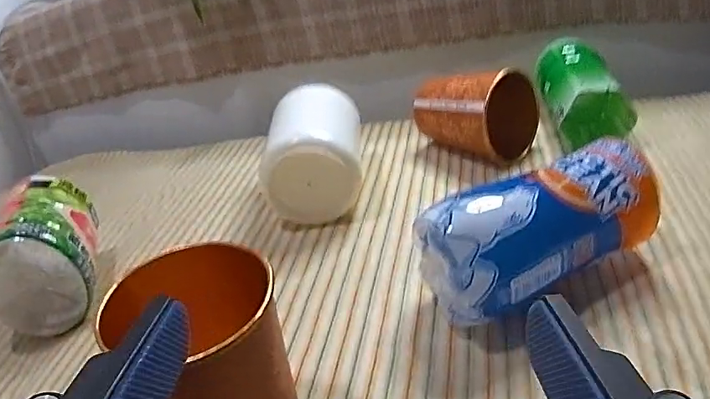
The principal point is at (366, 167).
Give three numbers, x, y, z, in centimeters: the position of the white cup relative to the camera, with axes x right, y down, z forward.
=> -3.1, 0.0, 33.4
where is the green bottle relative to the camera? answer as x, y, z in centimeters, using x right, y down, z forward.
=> 16.9, -4.0, 34.8
